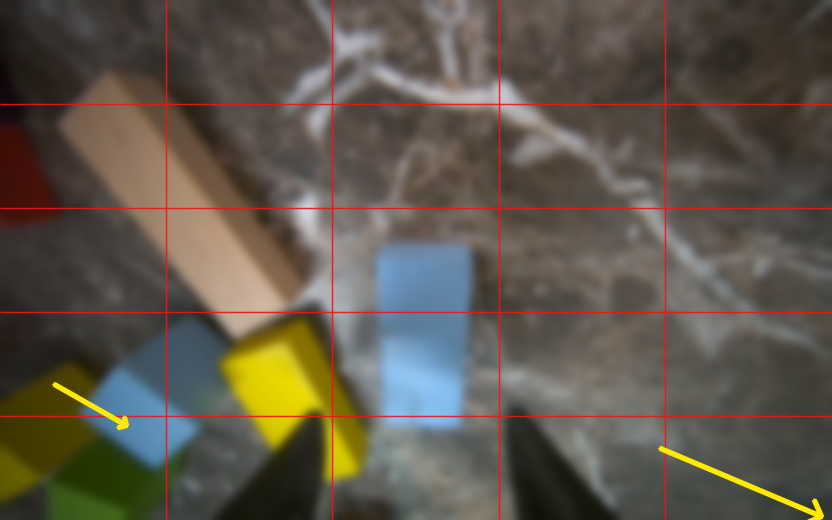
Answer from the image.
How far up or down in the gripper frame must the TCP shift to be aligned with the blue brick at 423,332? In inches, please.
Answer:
Up: 1.0 inches
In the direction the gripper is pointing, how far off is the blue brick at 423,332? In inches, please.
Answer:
0.4 inches
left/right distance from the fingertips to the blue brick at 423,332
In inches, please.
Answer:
Right: 0.1 inches
